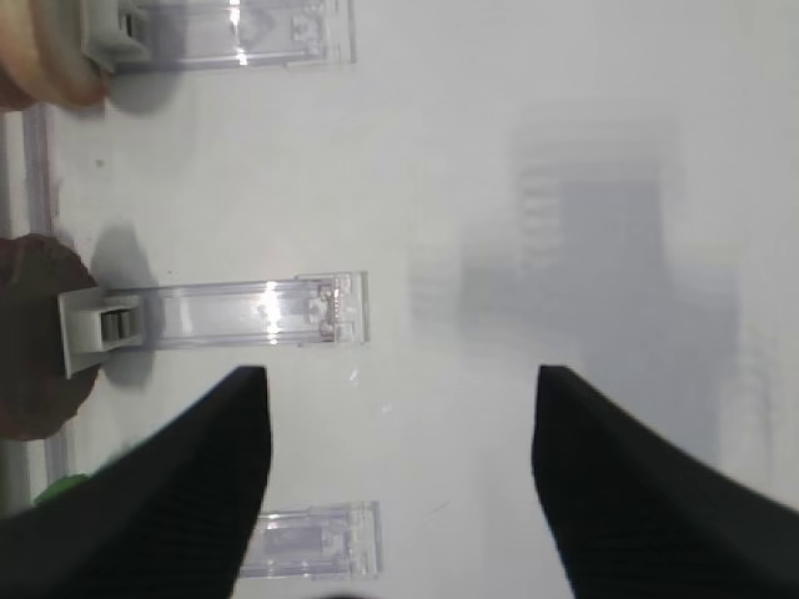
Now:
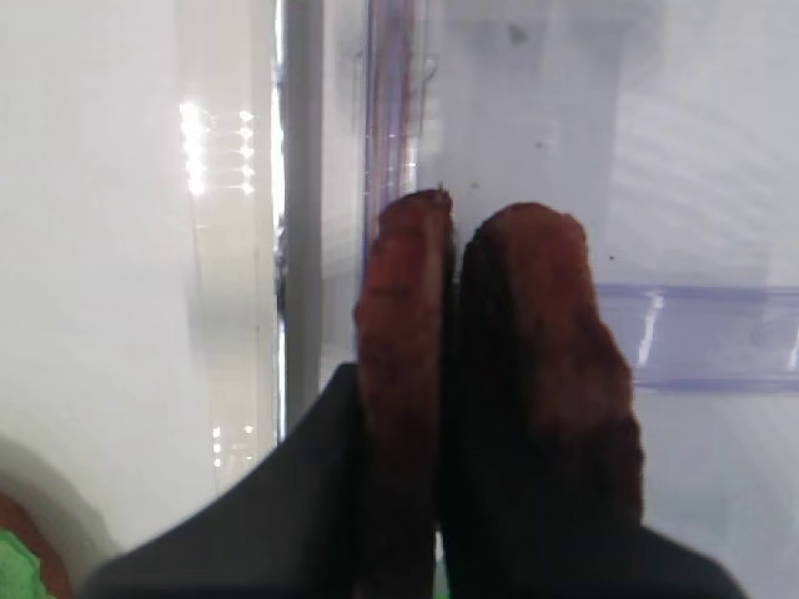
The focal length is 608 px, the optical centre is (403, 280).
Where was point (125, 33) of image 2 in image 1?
out of view
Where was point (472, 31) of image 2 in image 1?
[73, 165]
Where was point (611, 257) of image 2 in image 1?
[169, 272]
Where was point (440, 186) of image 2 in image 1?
[68, 241]
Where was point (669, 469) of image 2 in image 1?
hidden
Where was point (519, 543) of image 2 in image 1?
on the gripper
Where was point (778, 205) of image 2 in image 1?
[251, 235]
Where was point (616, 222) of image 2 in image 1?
[165, 252]
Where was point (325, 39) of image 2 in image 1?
[5, 176]
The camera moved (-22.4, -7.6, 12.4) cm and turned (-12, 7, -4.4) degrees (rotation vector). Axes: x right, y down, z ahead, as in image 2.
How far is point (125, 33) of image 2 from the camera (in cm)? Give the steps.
In image 1: out of view, so can't triangulate
Depth: about 15.4 cm
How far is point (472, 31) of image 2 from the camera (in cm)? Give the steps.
In image 1: (73, 165)
Lens distortion: small
Without the rotation = (73, 165) rotated by (12, -7, 4.4) degrees = (-43, -24)
Shift in x = -43 - 472 = -515 px
Pixels from centre = -43 - 403 = -446 px
Depth = (focal length * move right - pixels from centre * move ahead) / shift = (608 * (-22.4) - (-446) * 12.4) / (-515) = (-13619.2 - (-5530.4)) / (-515) = -8088.8 / (-515) = 15.7 cm
